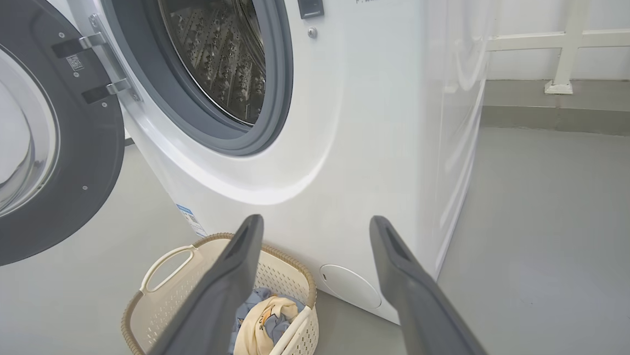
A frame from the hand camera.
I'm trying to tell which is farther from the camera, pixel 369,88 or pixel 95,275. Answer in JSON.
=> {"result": "pixel 95,275"}
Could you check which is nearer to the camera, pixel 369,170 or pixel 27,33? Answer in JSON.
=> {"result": "pixel 369,170"}
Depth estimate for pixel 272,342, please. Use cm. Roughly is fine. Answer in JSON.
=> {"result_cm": 37}
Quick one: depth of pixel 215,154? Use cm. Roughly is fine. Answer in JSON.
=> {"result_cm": 46}
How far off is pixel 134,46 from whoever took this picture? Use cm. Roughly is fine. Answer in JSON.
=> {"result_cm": 43}
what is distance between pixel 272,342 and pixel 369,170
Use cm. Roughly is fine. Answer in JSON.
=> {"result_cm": 28}
